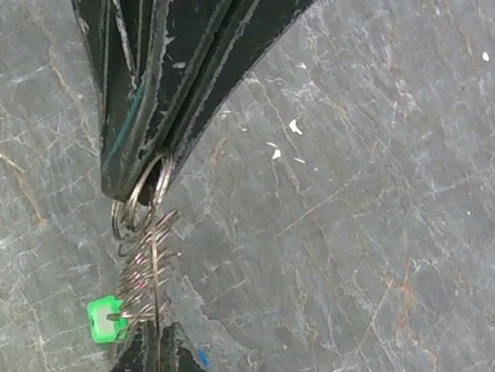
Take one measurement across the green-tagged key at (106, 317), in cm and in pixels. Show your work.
Actual size ≈ 2.4 cm
Edge pixels: (102, 297), (111, 342)
Size in the image = √((111 − 102)² + (342 − 297)²) = 46 px
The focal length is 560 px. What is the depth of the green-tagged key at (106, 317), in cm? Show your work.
Depth = focal length × actual size ÷ size in the image = 560 × 2.4 ÷ 46 = 29.2 cm
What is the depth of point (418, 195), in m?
0.399
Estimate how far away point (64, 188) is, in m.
0.308
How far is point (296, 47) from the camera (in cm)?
38.0
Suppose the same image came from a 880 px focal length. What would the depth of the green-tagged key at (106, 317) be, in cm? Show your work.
Depth = focal length × actual size ÷ size in the image = 880 × 2.4 ÷ 46 = 45.9 cm
